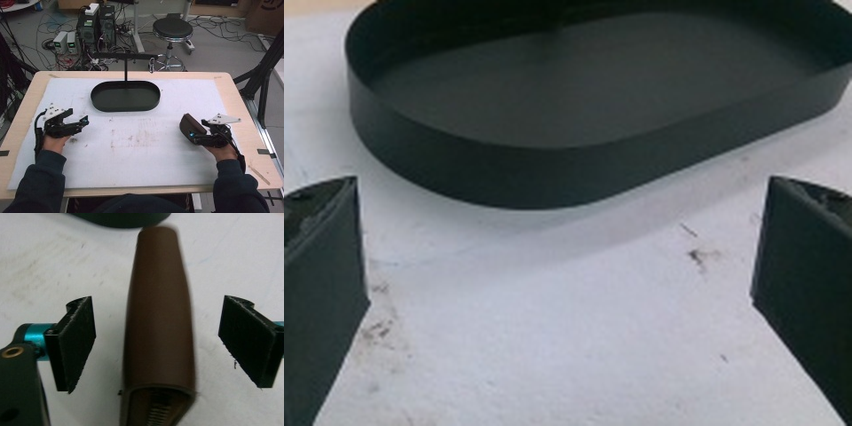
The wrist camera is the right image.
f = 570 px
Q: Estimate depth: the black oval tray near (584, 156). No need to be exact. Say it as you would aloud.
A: twenty-two centimetres
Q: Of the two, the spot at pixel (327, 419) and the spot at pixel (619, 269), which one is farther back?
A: the spot at pixel (619, 269)
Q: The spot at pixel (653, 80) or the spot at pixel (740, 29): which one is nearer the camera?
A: the spot at pixel (653, 80)
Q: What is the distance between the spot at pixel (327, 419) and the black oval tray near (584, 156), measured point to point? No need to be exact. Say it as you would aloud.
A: thirteen centimetres
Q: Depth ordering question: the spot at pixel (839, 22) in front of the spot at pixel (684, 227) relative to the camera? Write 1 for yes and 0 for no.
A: 0
